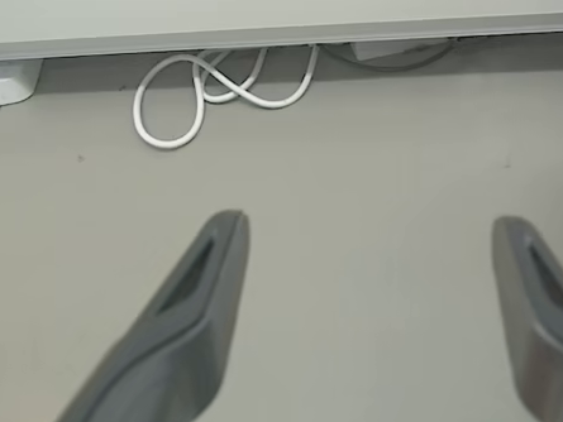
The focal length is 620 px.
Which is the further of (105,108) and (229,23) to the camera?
(105,108)

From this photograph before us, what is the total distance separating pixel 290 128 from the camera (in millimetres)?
642

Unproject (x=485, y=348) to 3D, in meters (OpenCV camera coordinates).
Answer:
(0.145, 0.100, 0.431)

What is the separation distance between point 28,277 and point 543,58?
0.556 m

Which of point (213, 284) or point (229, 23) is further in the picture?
point (229, 23)

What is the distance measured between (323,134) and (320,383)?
0.896 ft

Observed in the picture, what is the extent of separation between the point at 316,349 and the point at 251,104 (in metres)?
0.315

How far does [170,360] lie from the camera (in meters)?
0.079

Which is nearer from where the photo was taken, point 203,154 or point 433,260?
point 433,260

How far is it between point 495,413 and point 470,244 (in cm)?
14.7

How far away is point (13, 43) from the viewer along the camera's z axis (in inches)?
27.38

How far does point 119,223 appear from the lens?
59.2 centimetres

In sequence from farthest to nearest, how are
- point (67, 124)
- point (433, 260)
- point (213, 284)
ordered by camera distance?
point (67, 124) > point (433, 260) > point (213, 284)

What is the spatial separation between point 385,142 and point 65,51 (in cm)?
35.5

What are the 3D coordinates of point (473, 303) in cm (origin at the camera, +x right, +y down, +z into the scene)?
(14.5, 7.2, 45.8)

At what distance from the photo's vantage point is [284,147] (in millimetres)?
624

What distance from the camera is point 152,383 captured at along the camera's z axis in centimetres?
7.6

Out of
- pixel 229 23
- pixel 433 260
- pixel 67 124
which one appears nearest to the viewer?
pixel 433 260

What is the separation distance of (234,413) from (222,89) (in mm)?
388

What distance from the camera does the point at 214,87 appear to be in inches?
27.95

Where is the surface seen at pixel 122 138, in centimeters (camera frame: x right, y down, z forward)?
(-16.6, -7.6, 67.9)

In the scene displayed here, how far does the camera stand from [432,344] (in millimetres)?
444

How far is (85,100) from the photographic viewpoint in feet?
2.434
